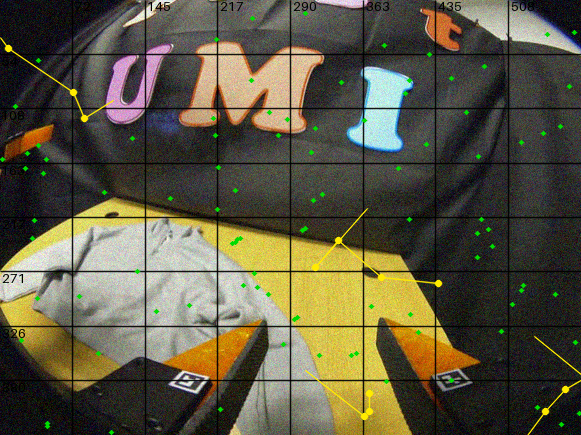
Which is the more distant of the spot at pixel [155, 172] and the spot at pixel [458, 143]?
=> the spot at pixel [155, 172]
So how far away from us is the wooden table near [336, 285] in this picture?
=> around 0.493 metres
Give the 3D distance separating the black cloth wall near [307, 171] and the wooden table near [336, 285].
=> around 0.352 metres
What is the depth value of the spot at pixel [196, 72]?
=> around 0.503 metres
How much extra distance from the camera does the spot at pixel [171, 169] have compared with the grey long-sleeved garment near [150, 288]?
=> around 0.289 metres
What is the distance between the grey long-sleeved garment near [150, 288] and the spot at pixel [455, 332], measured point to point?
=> around 0.961 metres
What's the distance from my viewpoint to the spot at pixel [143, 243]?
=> around 0.524 metres
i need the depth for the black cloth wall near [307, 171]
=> around 0.623 metres
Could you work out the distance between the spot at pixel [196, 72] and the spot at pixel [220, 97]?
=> around 0.141 metres
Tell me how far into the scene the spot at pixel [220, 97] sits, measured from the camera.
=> around 0.546 metres
